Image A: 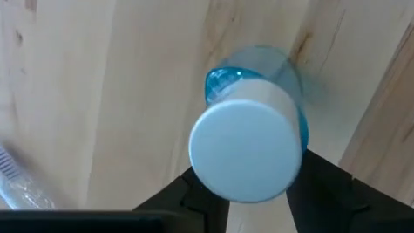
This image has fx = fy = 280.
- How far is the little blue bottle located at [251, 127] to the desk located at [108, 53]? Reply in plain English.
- Roughly 4.7 inches.
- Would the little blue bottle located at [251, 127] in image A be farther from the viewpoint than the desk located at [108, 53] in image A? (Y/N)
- N
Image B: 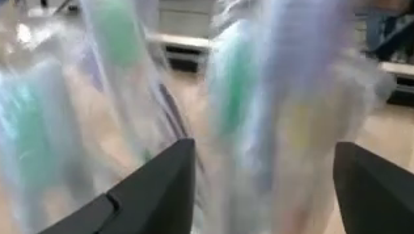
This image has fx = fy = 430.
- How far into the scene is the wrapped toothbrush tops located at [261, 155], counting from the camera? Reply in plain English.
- Roughly 4.7 inches from the viewpoint.
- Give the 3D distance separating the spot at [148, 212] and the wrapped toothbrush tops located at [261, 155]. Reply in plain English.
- About 2.2 inches, straight-line.
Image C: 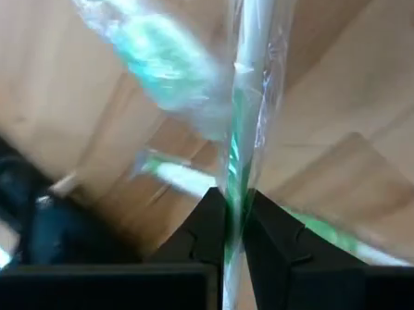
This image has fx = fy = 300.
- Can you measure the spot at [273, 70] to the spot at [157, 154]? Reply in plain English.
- 3.2 inches
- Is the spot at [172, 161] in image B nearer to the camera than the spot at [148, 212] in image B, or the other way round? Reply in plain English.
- Pretty sure it's the spot at [148, 212] in image B.
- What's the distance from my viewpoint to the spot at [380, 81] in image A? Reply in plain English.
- The depth is 4.8 inches.
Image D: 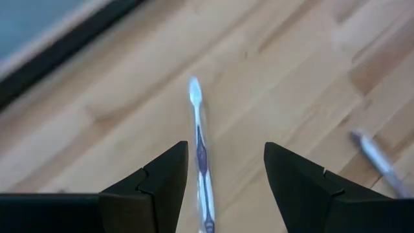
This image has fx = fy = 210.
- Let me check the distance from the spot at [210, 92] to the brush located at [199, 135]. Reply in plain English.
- Around 2.2 inches.
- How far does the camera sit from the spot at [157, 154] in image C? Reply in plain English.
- Looks like 6.7 inches.
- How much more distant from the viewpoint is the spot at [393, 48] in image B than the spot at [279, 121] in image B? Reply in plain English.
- Approximately 15.4 inches.
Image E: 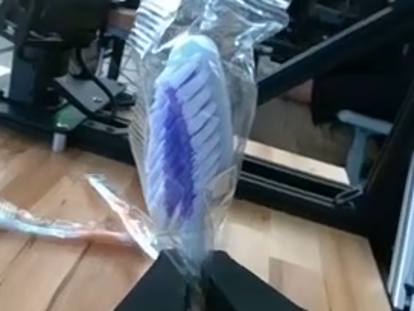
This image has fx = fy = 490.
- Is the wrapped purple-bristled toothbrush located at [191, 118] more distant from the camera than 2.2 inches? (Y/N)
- Y
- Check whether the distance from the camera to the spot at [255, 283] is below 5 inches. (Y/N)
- Y
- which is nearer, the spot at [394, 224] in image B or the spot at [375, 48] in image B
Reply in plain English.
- The spot at [394, 224] in image B sits closer.
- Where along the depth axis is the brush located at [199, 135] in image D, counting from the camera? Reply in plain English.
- It's 9.9 inches away.
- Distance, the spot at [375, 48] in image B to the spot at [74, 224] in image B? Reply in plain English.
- ~20.6 inches
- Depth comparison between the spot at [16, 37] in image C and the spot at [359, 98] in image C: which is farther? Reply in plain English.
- I think the spot at [16, 37] in image C.
